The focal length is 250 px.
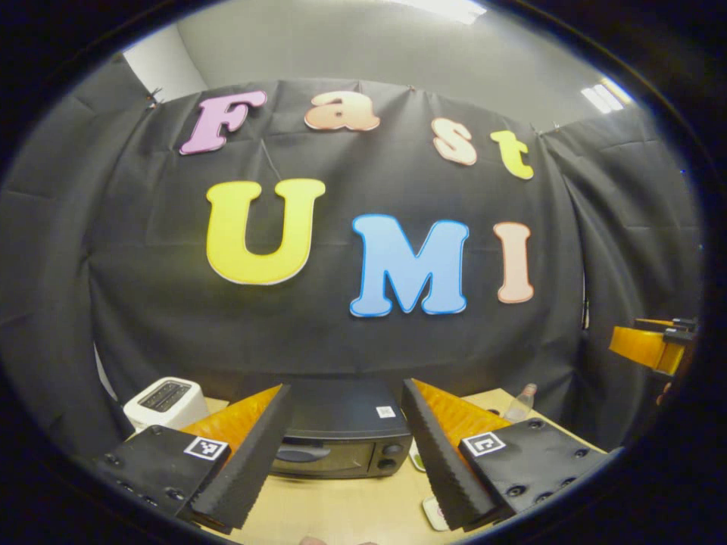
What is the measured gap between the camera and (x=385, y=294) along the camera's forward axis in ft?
2.21

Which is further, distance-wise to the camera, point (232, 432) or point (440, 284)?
point (440, 284)

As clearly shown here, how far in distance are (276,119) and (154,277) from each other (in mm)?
697

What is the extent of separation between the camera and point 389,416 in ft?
1.27

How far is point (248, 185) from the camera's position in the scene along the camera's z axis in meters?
0.60

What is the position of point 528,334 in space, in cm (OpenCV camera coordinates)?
(64.7, 26.6, 74.7)

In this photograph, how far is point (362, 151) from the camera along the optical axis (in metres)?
0.65

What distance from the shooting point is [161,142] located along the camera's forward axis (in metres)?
0.52

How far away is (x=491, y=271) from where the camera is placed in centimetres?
71.9

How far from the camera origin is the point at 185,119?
1.779 feet

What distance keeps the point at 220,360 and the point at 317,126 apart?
88.0 centimetres

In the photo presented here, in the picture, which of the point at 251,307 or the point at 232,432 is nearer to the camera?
the point at 232,432

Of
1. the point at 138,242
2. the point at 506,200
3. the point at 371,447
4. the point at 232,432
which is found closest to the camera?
the point at 232,432

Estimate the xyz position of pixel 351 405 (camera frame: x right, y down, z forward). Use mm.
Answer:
(-20, 309, 428)

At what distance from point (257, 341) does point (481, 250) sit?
2.459 ft

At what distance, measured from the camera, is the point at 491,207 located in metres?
0.72

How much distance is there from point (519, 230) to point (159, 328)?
127.4cm

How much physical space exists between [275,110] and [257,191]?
0.37 metres

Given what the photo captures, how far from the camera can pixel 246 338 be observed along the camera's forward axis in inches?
23.72

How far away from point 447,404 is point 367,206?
0.62 meters

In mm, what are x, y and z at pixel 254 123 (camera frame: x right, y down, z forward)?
(-344, -570, 597)

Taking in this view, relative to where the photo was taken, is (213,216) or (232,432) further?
(213,216)

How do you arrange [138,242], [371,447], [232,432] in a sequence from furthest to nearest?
1. [138,242]
2. [371,447]
3. [232,432]
